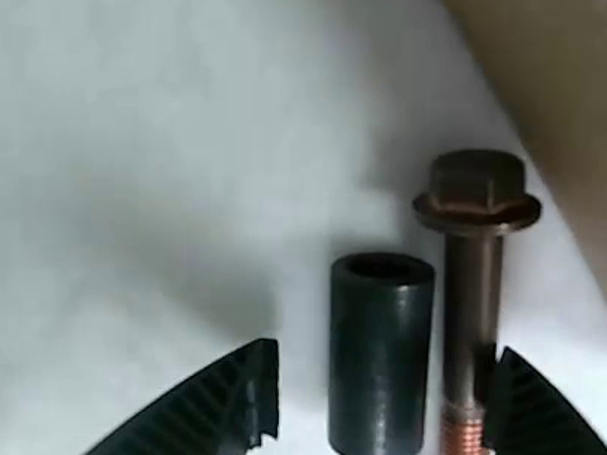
So how far is the box wall near x=545, y=106 from the black sleeve near x=381, y=360?
(a) 78mm
(b) 49mm
(c) 20mm
(d) 31mm
b
i need the depth for the black sleeve near x=381, y=360
(a) 116mm
(b) 214mm
a
I want the depth gap: how far behind the box wall near x=545, y=106 is pixel x=297, y=421?
(a) 8mm
(b) 4mm
(c) 29mm
(d) 15mm
c
depth from camera for pixel x=373, y=381
(a) 243mm
(b) 503mm
(c) 118mm
c
How far is it from the dark bolt near x=473, y=343 over to pixel x=118, y=199?
(a) 39mm
(b) 22mm
(c) 68mm
c
how far away is the dark bolt near x=473, y=343 from the camera in this shot
(a) 117mm
(b) 205mm
a
Quick one: depth of pixel x=245, y=133?
(a) 191mm
(b) 73mm
(c) 118mm
c
